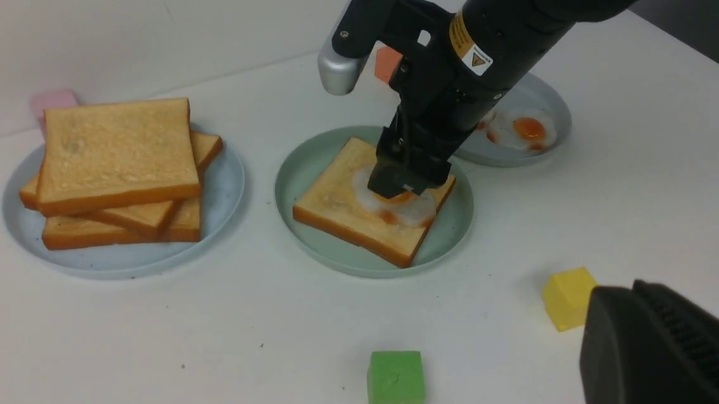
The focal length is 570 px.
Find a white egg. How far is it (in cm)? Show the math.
Pixel: (516, 132)
Opposite edges: (488, 127), (555, 130)
Apparent size = √((555 - 488)² + (130 - 127)²) = 67 px
Physical size ≈ 7.9 cm
Depth = focal length × physical size / apparent size = 570 × 7.9 / 67 = 67.2 cm
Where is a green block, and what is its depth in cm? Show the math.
Pixel: (395, 381)
Opposite edges: (367, 378), (423, 378)
Apparent size = 423 - 367 = 56 px
Physical size ≈ 3.9 cm
Depth = focal length × physical size / apparent size = 570 × 3.9 / 56 = 39.7 cm
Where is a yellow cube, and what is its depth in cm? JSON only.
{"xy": [567, 289], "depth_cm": 47.4}
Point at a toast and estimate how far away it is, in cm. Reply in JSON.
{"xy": [119, 156], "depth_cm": 48.6}
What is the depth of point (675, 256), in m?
0.575
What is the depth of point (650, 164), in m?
0.678
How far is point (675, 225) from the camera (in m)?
0.607
